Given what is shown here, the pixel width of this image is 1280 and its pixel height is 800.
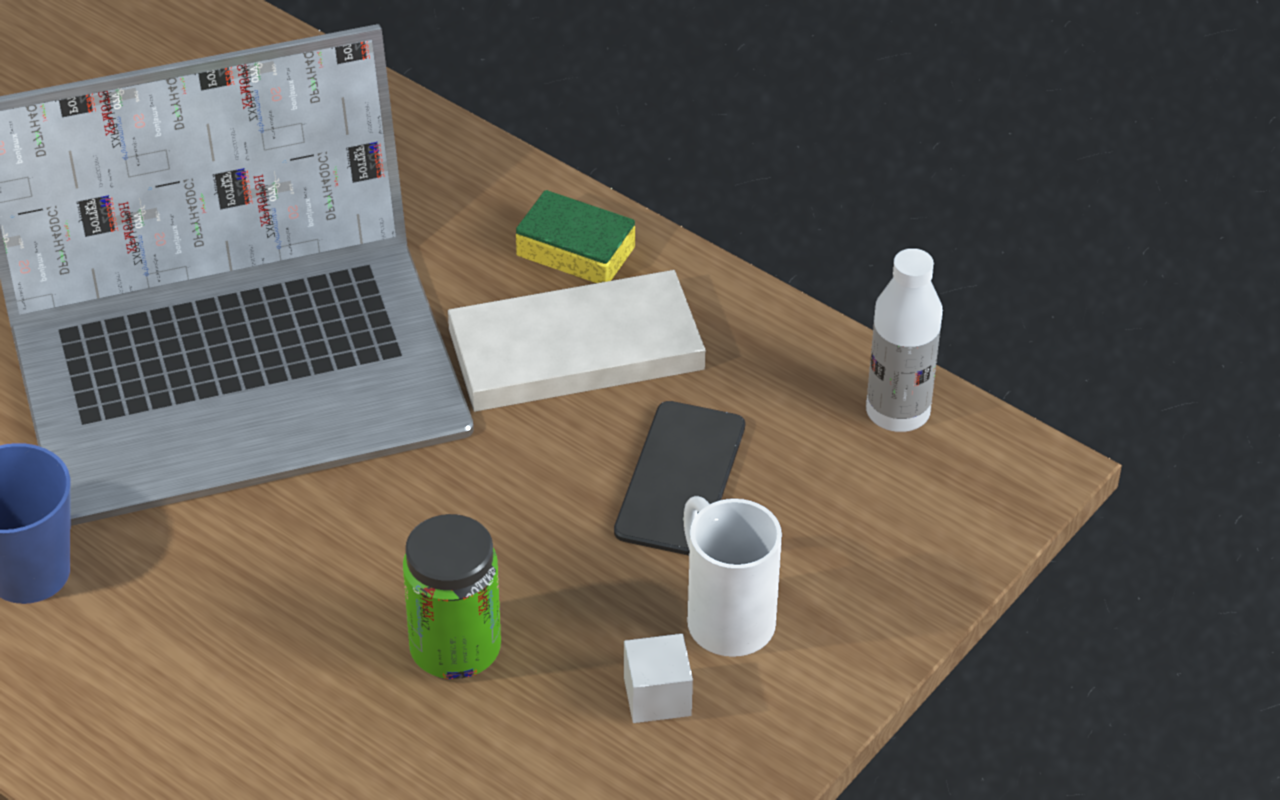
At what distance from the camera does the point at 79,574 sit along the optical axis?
2.234m

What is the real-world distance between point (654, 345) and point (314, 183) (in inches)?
12.38

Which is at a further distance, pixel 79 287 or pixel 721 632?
pixel 79 287

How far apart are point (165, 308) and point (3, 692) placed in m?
0.397

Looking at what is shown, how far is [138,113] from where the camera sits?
233.0cm

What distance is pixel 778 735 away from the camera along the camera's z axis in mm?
2135

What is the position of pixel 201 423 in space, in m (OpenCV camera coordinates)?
(-0.350, 0.019, 2.327)

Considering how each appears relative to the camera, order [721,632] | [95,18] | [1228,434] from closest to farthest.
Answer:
[721,632], [95,18], [1228,434]

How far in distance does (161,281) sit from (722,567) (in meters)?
0.593

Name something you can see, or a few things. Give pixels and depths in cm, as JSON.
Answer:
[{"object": "jar", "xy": [452, 596], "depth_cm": 209.3}, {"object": "box", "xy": [575, 340], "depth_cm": 237.7}]

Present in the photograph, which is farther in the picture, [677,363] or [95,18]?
[95,18]

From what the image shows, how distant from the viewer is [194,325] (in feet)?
7.877

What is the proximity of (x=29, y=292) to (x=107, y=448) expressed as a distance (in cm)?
17.0

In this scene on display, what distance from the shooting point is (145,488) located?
2279 millimetres

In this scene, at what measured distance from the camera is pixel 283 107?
2.365 m

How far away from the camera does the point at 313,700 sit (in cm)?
215.3

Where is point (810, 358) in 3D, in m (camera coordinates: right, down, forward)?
(0.140, -0.034, 2.399)

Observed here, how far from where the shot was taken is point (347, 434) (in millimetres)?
2320
